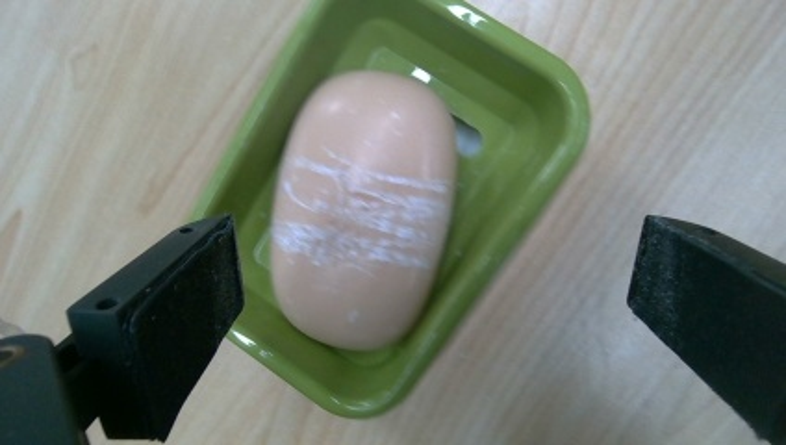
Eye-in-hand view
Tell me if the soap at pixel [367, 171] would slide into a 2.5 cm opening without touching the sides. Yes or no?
No
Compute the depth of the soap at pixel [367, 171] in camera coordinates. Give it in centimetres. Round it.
11
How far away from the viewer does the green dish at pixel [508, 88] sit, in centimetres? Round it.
12
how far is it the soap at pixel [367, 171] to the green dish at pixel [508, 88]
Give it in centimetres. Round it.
5
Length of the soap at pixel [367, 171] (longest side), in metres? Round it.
0.09
